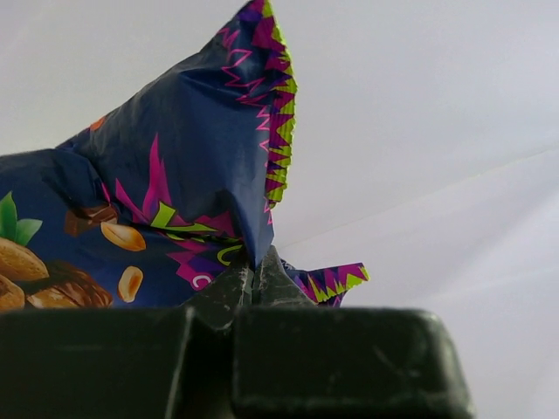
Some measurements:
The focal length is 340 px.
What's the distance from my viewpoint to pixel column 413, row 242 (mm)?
It's roughly 866mm from the lens.
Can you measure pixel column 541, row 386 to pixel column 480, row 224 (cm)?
Around 34.4cm, point to point.
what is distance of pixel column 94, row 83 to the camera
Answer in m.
0.347m, roughly.
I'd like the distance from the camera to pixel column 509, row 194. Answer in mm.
Looks like 779mm.
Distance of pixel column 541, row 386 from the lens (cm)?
That's 68.3cm.
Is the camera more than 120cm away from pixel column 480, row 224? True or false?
False
